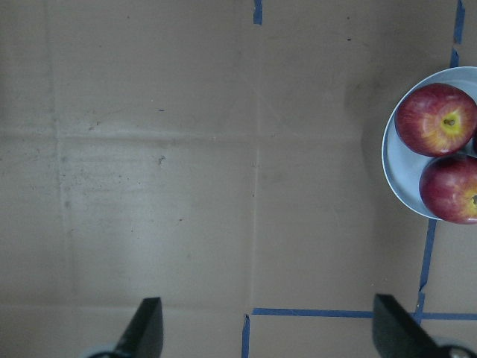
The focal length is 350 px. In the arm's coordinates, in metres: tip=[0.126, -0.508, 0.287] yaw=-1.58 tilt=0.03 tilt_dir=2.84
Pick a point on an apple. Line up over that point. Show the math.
Apple: at (436, 117)
Going straight down, the gripper lands at: (252, 195)
Gap right in the picture ≈ 0.189 m
Gap up in the picture ≈ 0.091 m
Picture right, in the arm's axes = (cos(yaw), sin(yaw)) = (cos(-1.58), sin(-1.58)) = (-0.009, -1.000)
Picture up, in the arm's axes = (-sin(yaw), cos(yaw)) = (1.000, -0.009)
Move = gap right × picture right + gap up × picture up = 0.189 × (-0.009, -1.000) + 0.091 × (1.000, -0.009) = (0.089, -0.190) m
Target = tip + move = (0.126, -0.508) + (0.089, -0.190) = (0.215, -0.698) m
Length of the move = √(0.089² + (-0.190)²) = 0.210 m
Lined up to begin with (within 0.02 m)? 0.210 ≥ 0.02, so no
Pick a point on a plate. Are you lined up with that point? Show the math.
Plate: at (403, 165)
Going straight down, the gripper lands at: (252, 195)
Gap right in the picture ≈ 0.187 m
Gap up in the picture ≈ 0.035 m
Picture right, in the arm's axes = (cos(yaw), sin(yaw)) = (cos(-1.58), sin(-1.58)) = (-0.009, -1.000)
Picture up, in the arm's axes = (-sin(yaw), cos(yaw)) = (1.000, -0.009)
Move = gap right × picture right + gap up × picture up = 0.187 × (-0.009, -1.000) + 0.035 × (1.000, -0.009) = (0.033, -0.187) m
Target = tip + move = (0.126, -0.508) + (0.033, -0.187) = (0.159, -0.695) m
Length of the move = √(0.033² + (-0.187)²) = 0.190 m
Lined up (within 0.02 m)? 0.190 ≥ 0.02, so no
